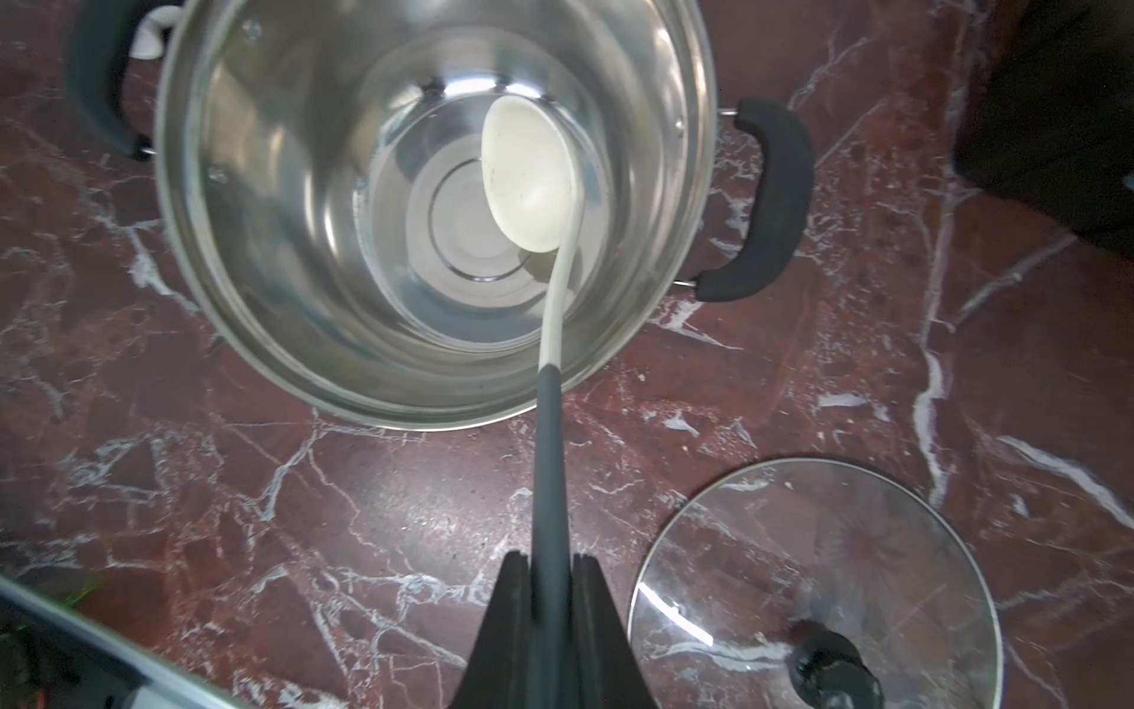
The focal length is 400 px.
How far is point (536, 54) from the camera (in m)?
0.258
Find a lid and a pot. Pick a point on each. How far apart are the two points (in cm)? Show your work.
Lid: pixel (805, 545), depth ≈ 27.9 cm
Pot: pixel (360, 279), depth ≈ 28.8 cm
Difference across the image ≈ 36.2 cm
Depth difference = 28.8 - 27.9 = 0.9 cm
Distance = √(difference across the image² + depth difference²) = √(36.2² + 0.9²) = 36.2 cm
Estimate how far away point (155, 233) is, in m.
0.315
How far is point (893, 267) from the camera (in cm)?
28.1
